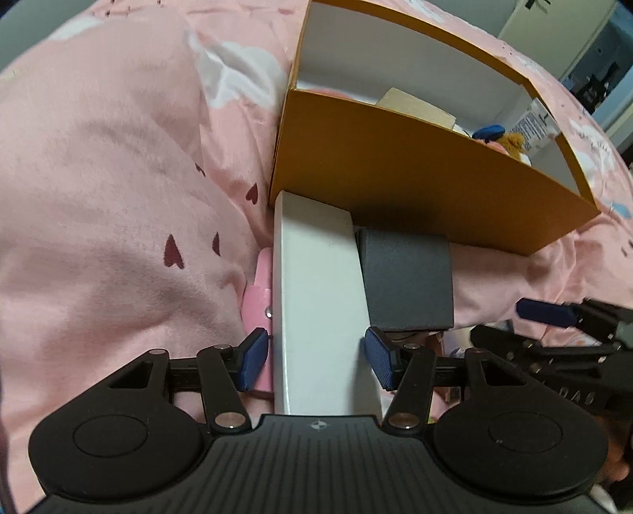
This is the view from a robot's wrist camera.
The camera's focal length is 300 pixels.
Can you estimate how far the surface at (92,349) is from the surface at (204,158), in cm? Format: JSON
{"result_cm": 14.6}
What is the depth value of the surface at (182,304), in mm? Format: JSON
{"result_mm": 118}
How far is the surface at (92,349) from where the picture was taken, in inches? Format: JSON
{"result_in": 3.6}
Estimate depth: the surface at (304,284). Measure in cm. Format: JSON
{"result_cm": 16.9}
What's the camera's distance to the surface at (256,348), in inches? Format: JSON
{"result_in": 4.9}
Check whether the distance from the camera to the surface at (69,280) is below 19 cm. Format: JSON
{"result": true}
